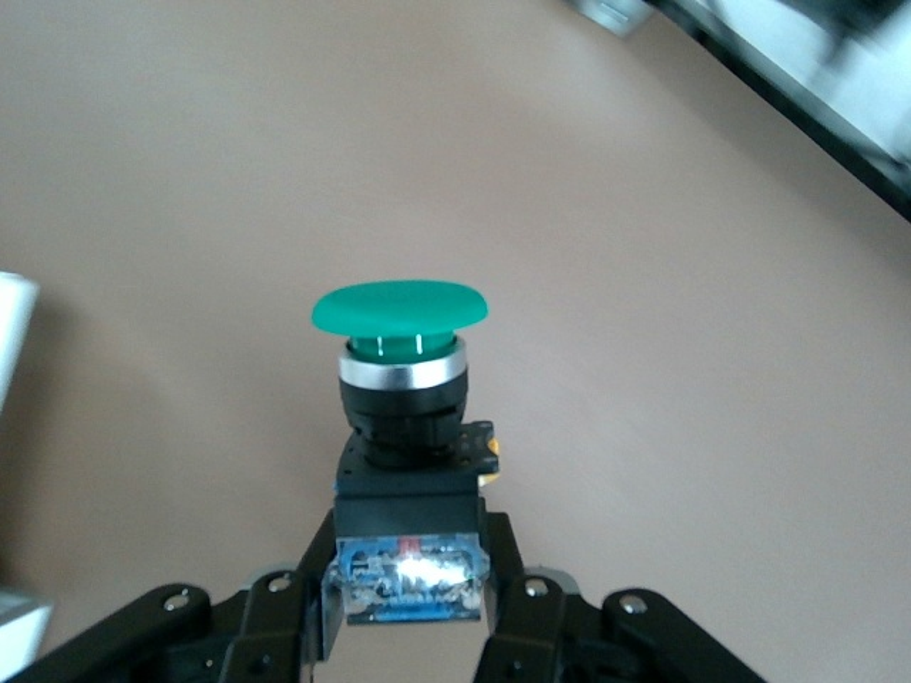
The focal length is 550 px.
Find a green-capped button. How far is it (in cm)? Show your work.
Pixel: (396, 320)
Opposite edges: (313, 322), (476, 322)
Size in pixels = 476 − 313 = 163 px
Actual size ≈ 3.6 cm
Distance from the camera = focal length × actual size ÷ size in pixels = 550 × 3.6 ÷ 163 = 12.1 cm
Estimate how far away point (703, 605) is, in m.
0.358
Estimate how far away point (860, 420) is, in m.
0.368
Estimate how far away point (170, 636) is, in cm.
10.1
